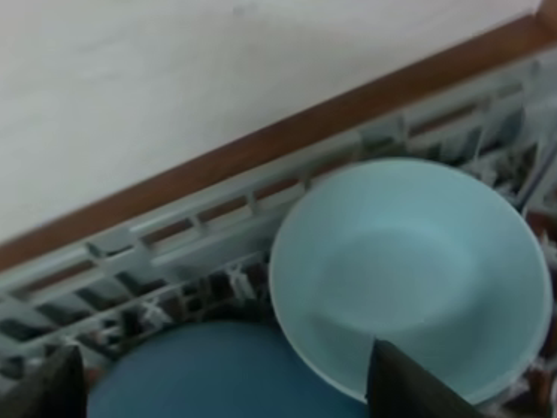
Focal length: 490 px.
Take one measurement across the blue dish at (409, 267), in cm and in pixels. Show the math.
Physical size ≈ 12.9 cm
Edge pixels: (270, 276), (549, 283)
Size in pixels = √((549 - 270)² + (283 - 276)²) = 279 px
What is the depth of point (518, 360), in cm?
21.9
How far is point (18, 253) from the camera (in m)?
0.439
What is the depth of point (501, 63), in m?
0.429
